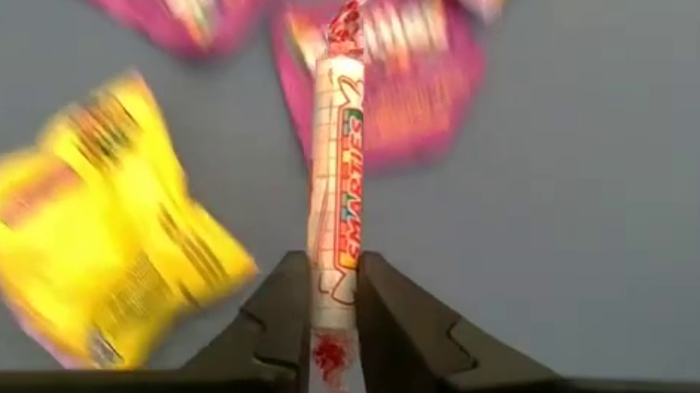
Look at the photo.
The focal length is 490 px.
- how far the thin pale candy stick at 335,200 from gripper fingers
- about 1.6 centimetres
